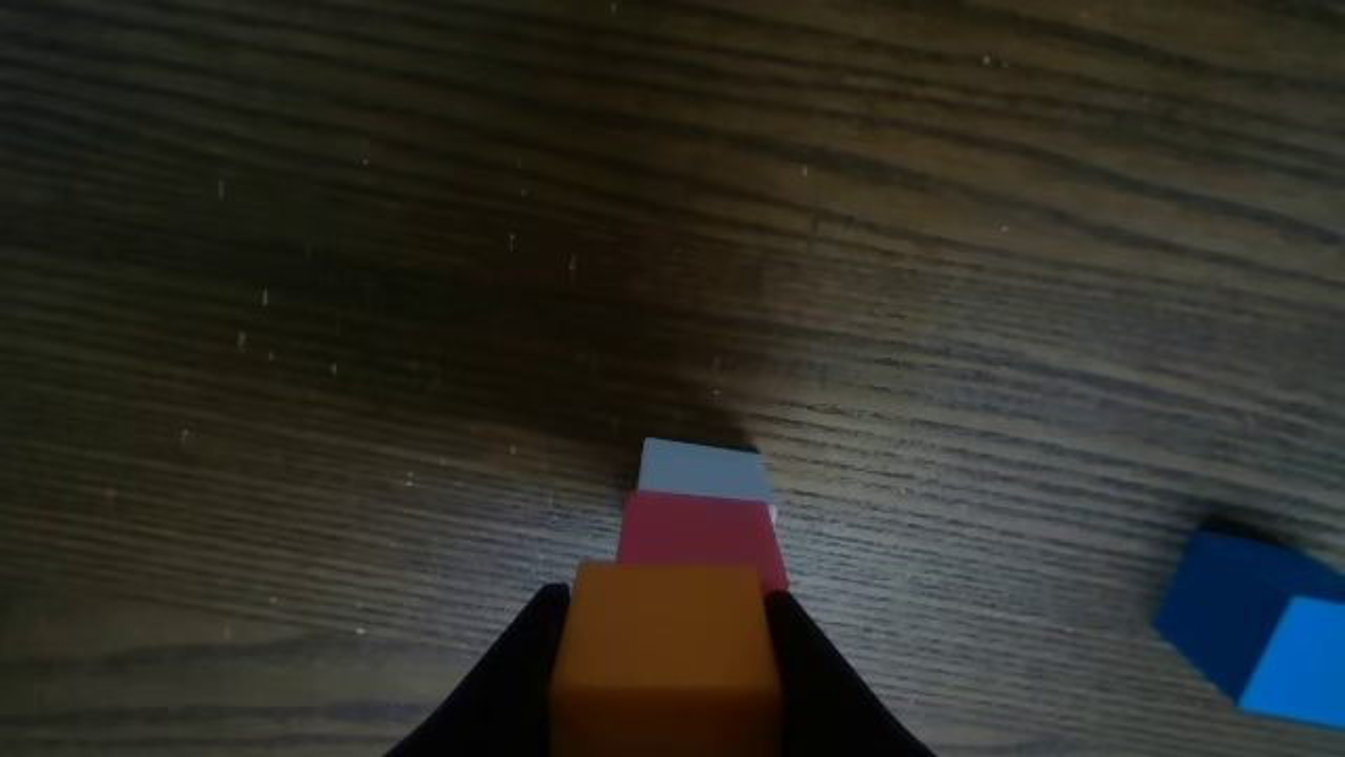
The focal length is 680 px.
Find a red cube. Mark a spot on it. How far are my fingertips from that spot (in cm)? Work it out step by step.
Where the fingertips would meet: pixel (659, 632), depth ≈ 9.6 cm
Red cube: pixel (702, 528), depth ≈ 11.3 cm
Ahead = object depth - fingertip depth = 11.3 - 9.6 = 1.7 cm
Right of the fingertips ≈ 0.7 cm
Down from the fingertips ≈ -1.1 cm
Straight-line distance = √(ahead² + right² + down²) = √(1.7² + 0.7² + (-1.1)²) = 2.1 cm
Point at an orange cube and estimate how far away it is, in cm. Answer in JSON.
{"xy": [660, 655], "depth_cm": 7.9}
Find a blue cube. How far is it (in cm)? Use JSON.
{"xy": [1266, 612], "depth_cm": 13.0}
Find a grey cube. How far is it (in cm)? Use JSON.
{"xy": [709, 469], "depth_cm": 13.8}
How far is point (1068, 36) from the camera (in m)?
0.126
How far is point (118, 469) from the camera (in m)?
0.154
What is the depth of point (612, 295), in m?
0.141
